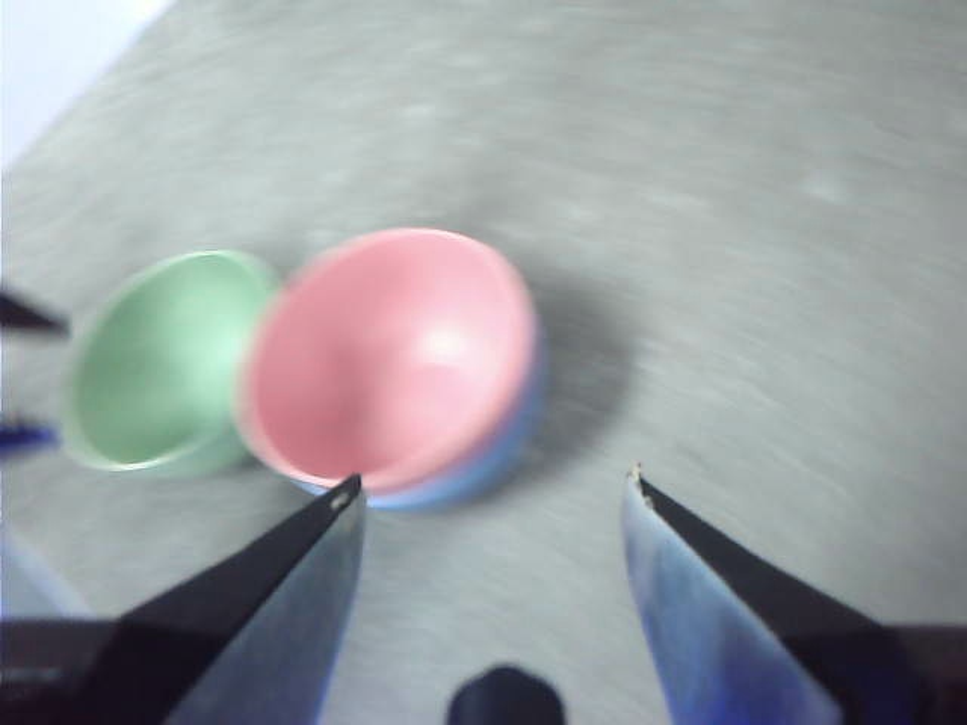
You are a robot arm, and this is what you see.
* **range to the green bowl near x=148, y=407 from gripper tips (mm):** 412
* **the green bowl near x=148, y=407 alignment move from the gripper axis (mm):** left by 237, down by 128
